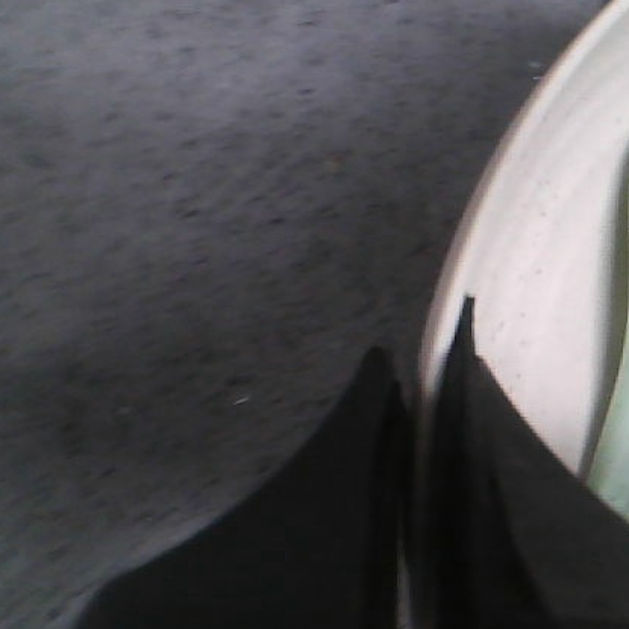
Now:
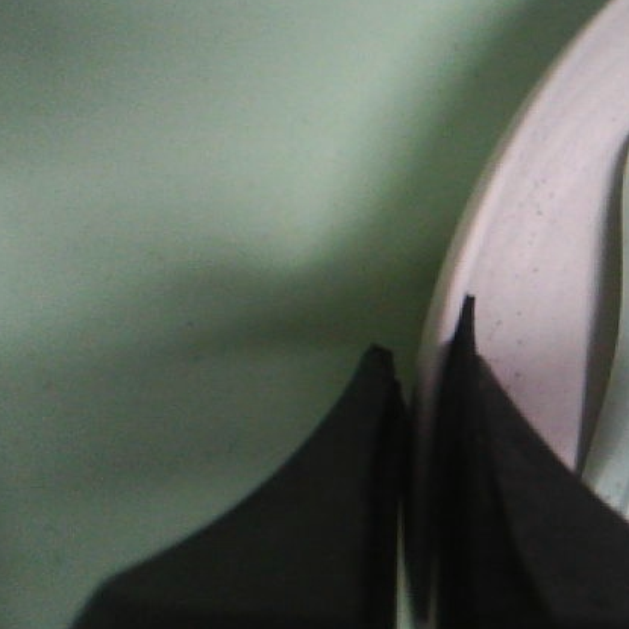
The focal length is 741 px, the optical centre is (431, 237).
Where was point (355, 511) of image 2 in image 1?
on the gripper
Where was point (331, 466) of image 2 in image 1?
on the gripper
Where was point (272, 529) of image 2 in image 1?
on the gripper
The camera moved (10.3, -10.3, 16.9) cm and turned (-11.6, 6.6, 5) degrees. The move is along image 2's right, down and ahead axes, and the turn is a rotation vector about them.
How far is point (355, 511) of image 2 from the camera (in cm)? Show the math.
Match in image 1: it moves with the camera, so can't triangulate
Depth: about 7.3 cm
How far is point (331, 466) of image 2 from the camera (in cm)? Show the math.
Match in image 1: it moves with the camera, so can't triangulate
Depth: about 8.3 cm
